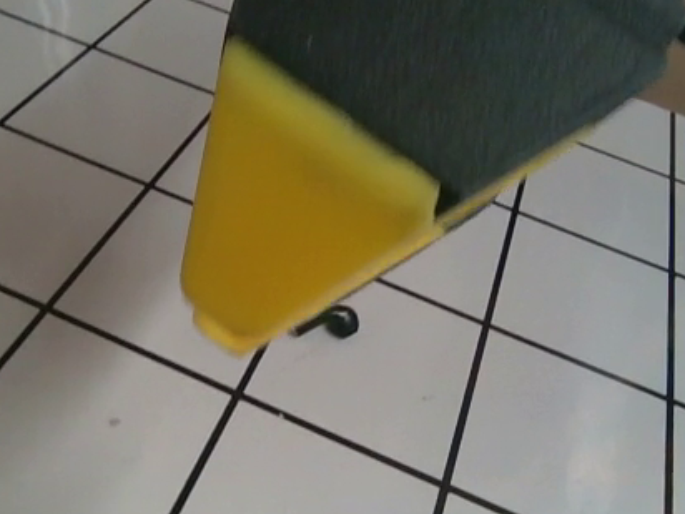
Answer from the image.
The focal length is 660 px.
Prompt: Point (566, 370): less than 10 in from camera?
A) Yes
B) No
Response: B

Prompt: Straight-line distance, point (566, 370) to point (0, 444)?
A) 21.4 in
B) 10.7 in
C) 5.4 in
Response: B

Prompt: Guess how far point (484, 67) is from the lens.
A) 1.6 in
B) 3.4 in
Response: B

